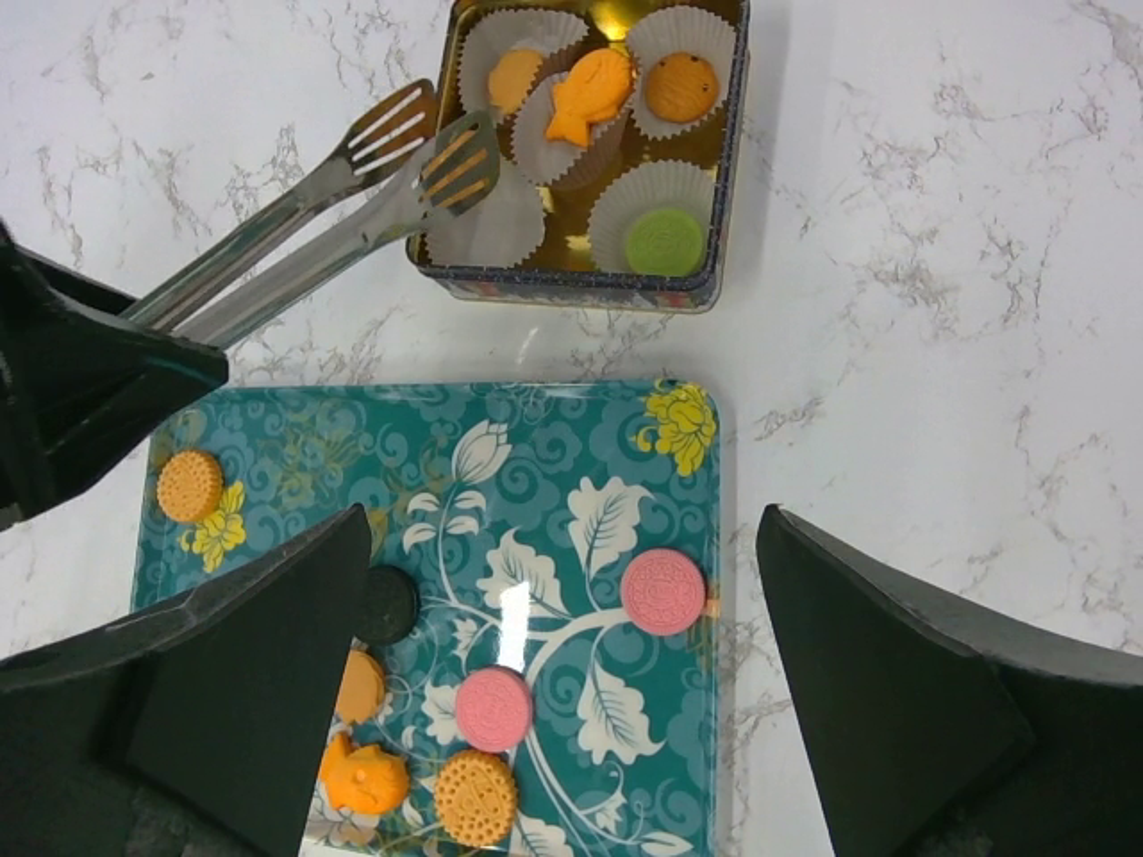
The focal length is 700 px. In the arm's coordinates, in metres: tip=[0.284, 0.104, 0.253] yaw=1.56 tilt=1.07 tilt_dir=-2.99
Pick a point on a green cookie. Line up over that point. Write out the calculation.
Green cookie: at (665, 245)
Going straight down, the gripper lands at: (691, 546)
Offset right in the image: about -0.007 m
Offset up in the image: about 0.166 m
Image right, in the arm's axes = (cos(yaw), sin(yaw)) = (cos(1.56), sin(1.56)) = (0.011, 1.000)
Image up, in the arm's axes = (-sin(yaw), cos(yaw)) = (-1.000, 0.011)
Move = offset right * image right + offset up * image up = -0.007 * (0.011, 1.000) + 0.166 * (-1.000, 0.011) = (-0.166, -0.005) m
New position = tip + move = (0.284, 0.104) + (-0.166, -0.005) = (0.118, 0.099) m
Length of the move = sqrt((-0.166)^2 + (-0.005)^2) = 0.166 m
Already lined up (within 0.02 m)? 0.166 >= 0.02, so no
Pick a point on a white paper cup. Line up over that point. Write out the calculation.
White paper cup: at (681, 27)
Going straight down, the gripper lands at: (691, 546)
Offset right in the image: about 0.009 m
Offset up in the image: about 0.290 m
Image right, in the arm's axes = (cos(yaw), sin(yaw)) = (cos(1.56), sin(1.56)) = (0.011, 1.000)
Image up, in the arm's axes = (-sin(yaw), cos(yaw)) = (-1.000, 0.011)
Move = offset right * image right + offset up * image up = 0.009 * (0.011, 1.000) + 0.290 * (-1.000, 0.011) = (-0.290, 0.012) m
New position = tip + move = (0.284, 0.104) + (-0.290, 0.012) = (-0.006, 0.116) m
Length of the move = sqrt((-0.290)^2 + 0.012^2) = 0.290 m
Already lined up (within 0.02 m)? 0.290 >= 0.02, so no
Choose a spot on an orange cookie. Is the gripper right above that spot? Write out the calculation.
Orange cookie: at (191, 474)
Going straight down, the gripper lands at: (691, 546)
Offset right in the image: about -0.321 m
Offset up in the image: about 0.050 m
Image right, in the arm's axes = (cos(yaw), sin(yaw)) = (cos(1.56), sin(1.56)) = (0.011, 1.000)
Image up, in the arm's axes = (-sin(yaw), cos(yaw)) = (-1.000, 0.011)
Move = offset right * image right + offset up * image up = -0.321 * (0.011, 1.000) + 0.050 * (-1.000, 0.011) = (-0.054, -0.320) m
New position = tip + move = (0.284, 0.104) + (-0.054, -0.320) = (0.230, -0.216) m
Length of the move = sqrt((-0.054)^2 + (-0.320)^2) = 0.325 m
Lined up (within 0.02 m)? 0.325 >= 0.02, so no
